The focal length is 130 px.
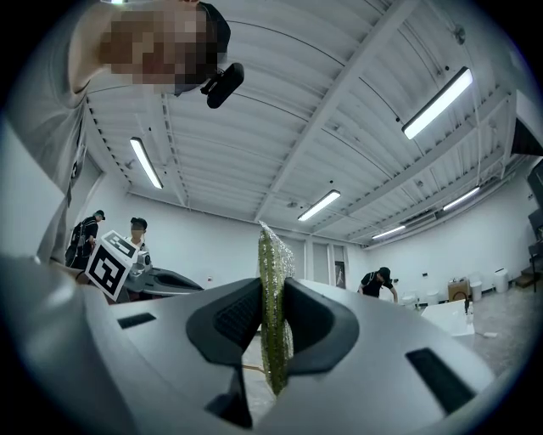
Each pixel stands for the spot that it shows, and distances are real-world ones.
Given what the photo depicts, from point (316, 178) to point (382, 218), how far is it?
2.749 m

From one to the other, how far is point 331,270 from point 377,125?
166.29 inches

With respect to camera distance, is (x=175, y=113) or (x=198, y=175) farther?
(x=198, y=175)

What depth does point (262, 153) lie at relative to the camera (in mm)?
1783

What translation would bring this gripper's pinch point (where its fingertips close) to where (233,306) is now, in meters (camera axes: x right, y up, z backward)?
(-0.021, -0.007, 0.034)

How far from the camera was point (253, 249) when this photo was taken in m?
3.359

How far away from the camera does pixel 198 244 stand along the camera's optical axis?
2.886 metres

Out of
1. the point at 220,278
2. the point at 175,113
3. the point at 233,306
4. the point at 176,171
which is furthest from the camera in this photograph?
the point at 220,278

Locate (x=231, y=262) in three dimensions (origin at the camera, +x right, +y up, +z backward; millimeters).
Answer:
(-1099, -1161, -3012)

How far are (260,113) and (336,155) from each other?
46.82 inches

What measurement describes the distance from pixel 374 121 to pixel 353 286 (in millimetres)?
4949

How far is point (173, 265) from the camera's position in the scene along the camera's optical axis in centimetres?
245.2

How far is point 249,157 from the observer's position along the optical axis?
6.118 ft

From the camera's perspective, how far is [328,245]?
4.440m

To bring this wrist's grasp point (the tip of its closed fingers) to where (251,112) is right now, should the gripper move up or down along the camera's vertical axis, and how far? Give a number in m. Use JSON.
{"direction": "up", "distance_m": 1.268}

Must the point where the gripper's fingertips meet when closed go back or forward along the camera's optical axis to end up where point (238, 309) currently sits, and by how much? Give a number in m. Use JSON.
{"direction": "back", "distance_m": 0.033}

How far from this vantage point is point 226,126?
140.6 cm

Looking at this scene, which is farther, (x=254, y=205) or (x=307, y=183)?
(x=254, y=205)

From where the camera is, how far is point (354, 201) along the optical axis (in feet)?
8.641

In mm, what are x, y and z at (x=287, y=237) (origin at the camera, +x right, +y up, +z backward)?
(372, -659, -3970)

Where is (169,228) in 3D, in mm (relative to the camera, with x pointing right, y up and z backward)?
(-2692, -320, -2720)

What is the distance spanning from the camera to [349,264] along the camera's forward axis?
14.060ft

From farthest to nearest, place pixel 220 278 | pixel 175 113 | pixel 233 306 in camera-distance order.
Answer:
pixel 220 278, pixel 175 113, pixel 233 306

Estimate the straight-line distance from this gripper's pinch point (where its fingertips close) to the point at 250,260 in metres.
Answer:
3.357

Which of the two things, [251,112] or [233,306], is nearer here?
[233,306]

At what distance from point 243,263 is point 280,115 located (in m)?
3.135

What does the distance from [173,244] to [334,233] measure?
4.924m
